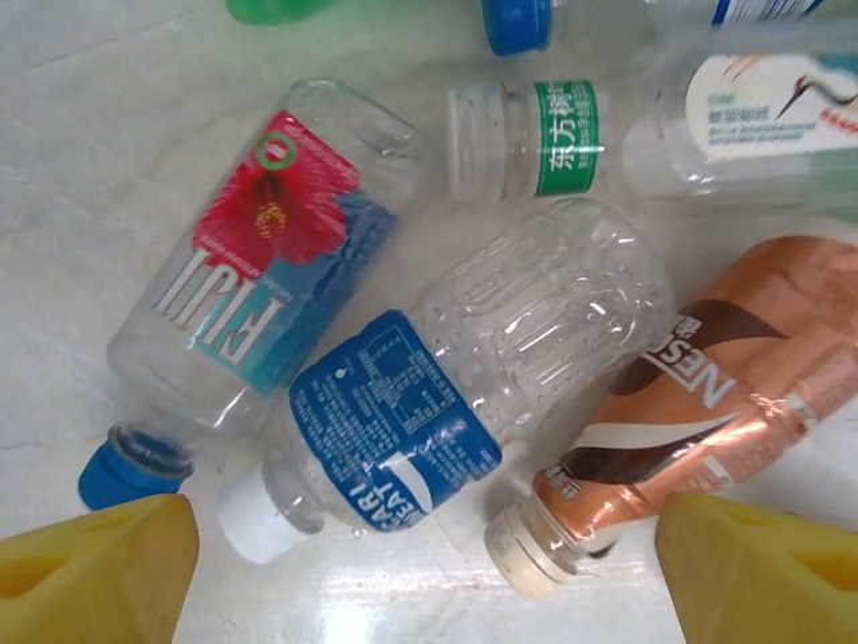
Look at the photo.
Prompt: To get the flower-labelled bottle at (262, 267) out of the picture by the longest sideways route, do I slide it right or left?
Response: right

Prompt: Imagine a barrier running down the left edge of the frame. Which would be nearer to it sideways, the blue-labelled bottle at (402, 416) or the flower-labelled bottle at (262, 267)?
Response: the flower-labelled bottle

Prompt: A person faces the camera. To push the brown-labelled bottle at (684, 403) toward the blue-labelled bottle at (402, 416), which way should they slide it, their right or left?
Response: right

